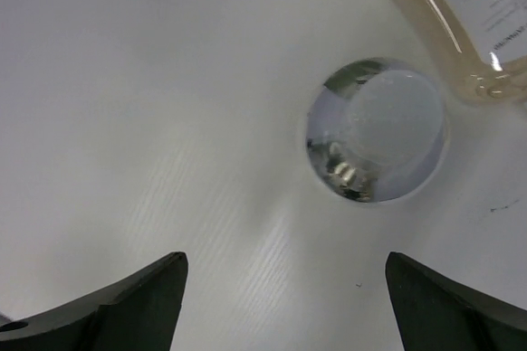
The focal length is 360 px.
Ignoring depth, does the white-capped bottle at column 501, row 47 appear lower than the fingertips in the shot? No.
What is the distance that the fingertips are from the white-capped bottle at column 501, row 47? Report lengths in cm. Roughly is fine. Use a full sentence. Distance from the claw tips to the white-capped bottle at column 501, row 47 is estimated at 20 cm.
